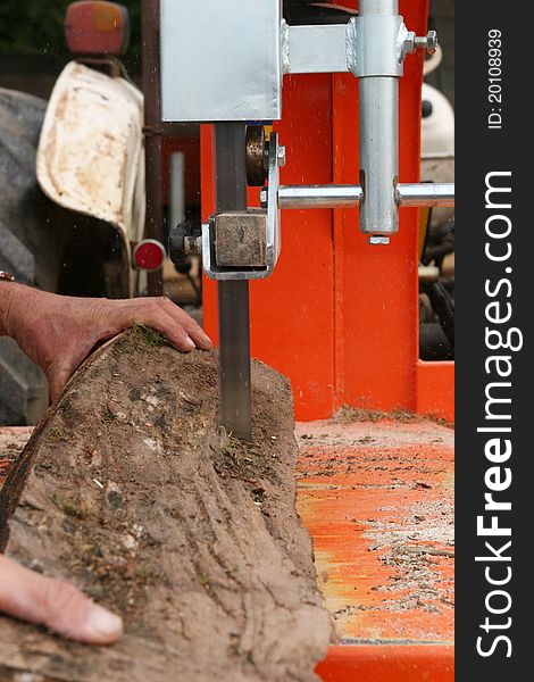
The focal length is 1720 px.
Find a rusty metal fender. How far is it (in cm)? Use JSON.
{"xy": [96, 148], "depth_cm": 321.7}
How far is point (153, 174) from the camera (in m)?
3.446
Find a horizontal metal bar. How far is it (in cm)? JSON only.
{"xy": [319, 196], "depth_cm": 210.0}
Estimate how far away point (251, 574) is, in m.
1.871
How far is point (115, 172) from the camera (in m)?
3.233
